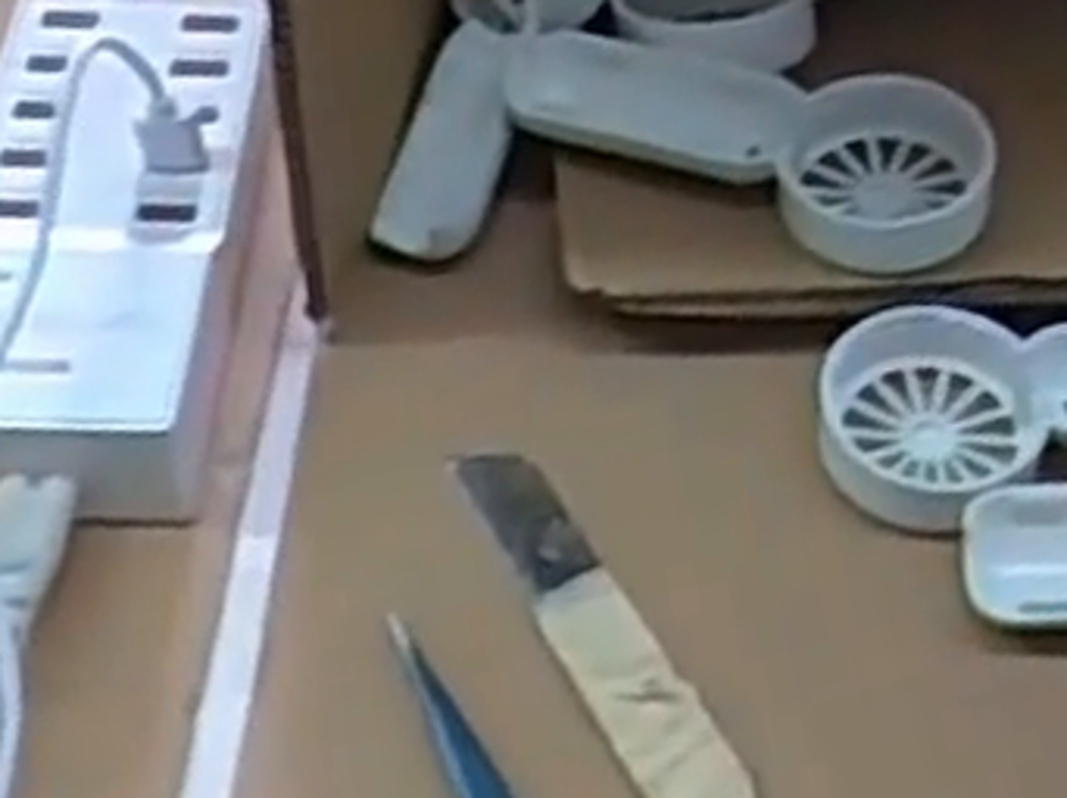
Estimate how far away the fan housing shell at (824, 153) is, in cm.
50.0
